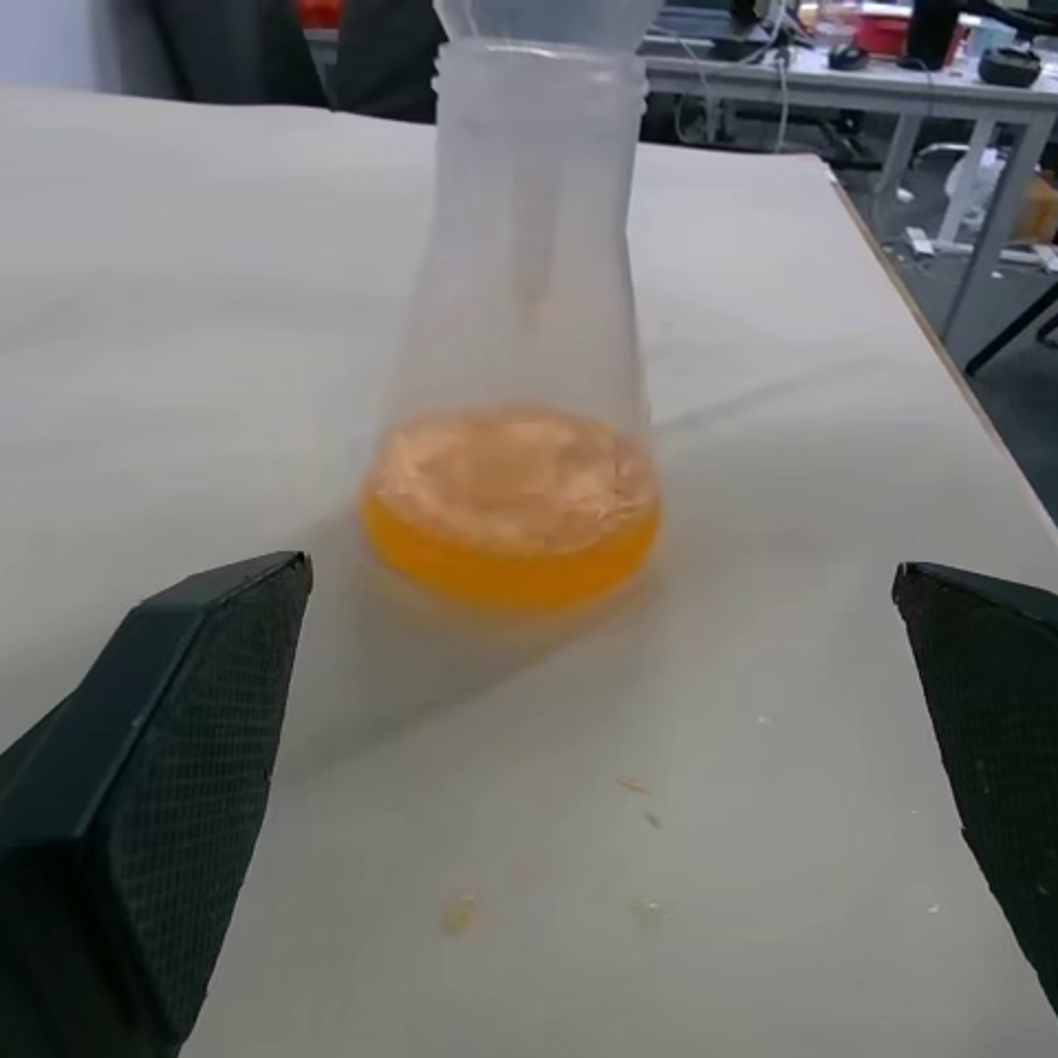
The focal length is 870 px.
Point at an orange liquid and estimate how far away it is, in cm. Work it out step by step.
Location: (516, 508)
Endpoints: (362, 509), (660, 509)
Apparent size = 660 - 362 = 298 px
Physical size ≈ 8.4 cm
Depth = focal length * physical size / apparent size = 870 * 8.4 / 298 = 24.5 cm
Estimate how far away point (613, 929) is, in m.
0.155
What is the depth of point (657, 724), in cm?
19.7
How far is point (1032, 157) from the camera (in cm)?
125.7
